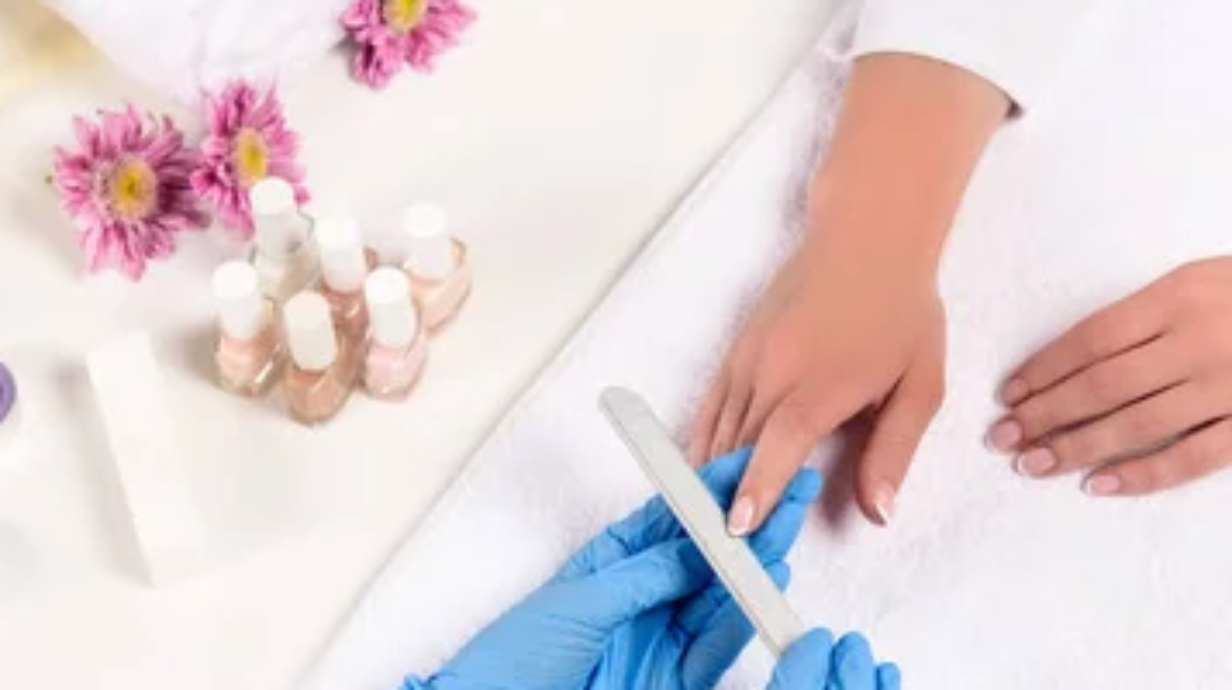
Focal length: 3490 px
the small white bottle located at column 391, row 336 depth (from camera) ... 1.52 m
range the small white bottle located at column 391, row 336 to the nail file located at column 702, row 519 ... 0.18 m
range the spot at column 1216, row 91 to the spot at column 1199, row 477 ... 0.21 m
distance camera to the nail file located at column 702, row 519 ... 1.44 m
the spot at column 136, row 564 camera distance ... 1.50 m
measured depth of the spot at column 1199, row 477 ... 1.53 m
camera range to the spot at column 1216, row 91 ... 1.62 m
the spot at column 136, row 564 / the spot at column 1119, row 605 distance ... 0.42 m
